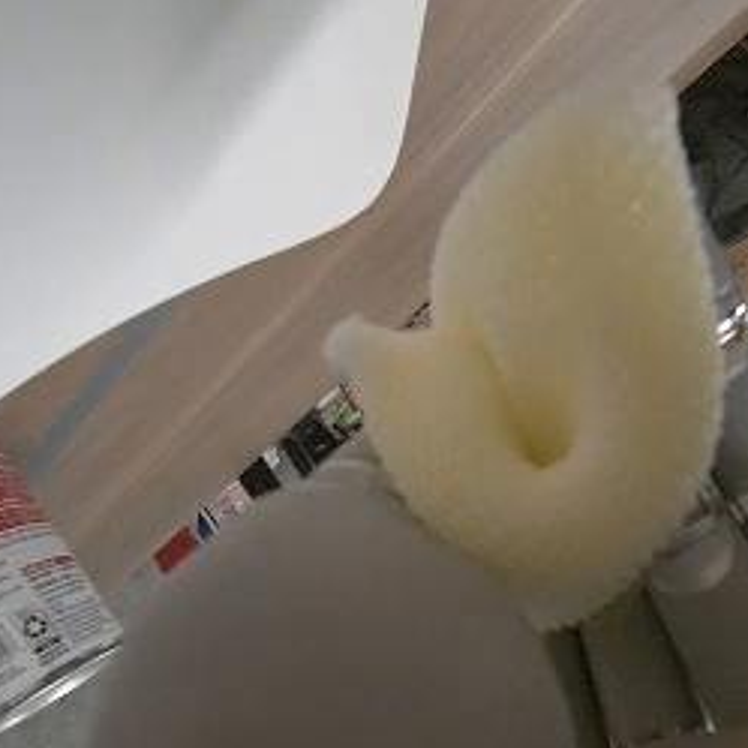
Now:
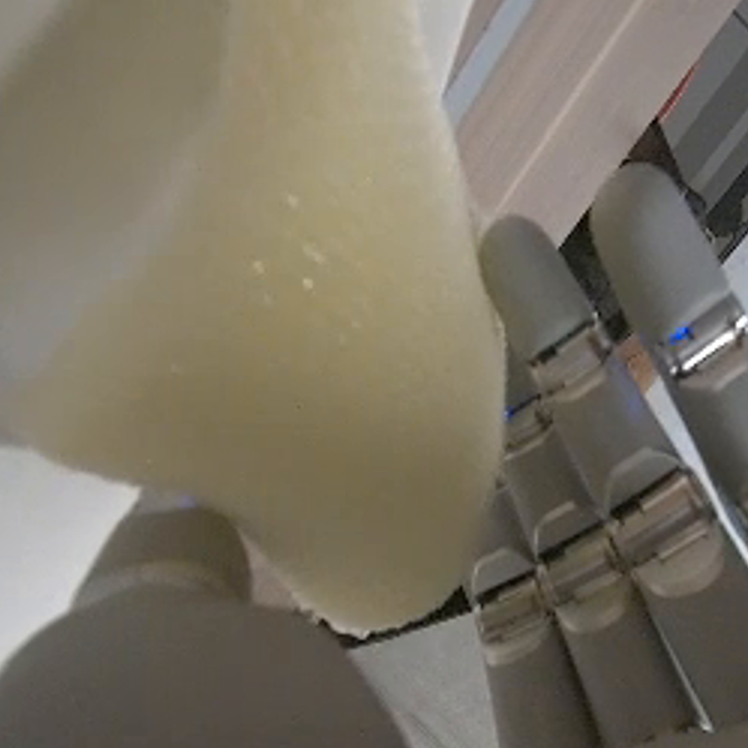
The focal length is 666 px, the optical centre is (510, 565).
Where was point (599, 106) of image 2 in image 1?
out of view
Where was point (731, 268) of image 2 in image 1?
out of view
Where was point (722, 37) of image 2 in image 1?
out of view
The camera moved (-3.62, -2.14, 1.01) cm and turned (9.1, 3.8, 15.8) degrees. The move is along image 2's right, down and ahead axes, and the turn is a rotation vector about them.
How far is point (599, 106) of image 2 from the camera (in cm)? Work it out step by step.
Match in image 1: out of view, so can't triangulate
Depth ≈ 31.1 cm
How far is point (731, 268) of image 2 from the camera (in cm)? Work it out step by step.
Match in image 1: out of view, so can't triangulate
Depth ≈ 181.5 cm
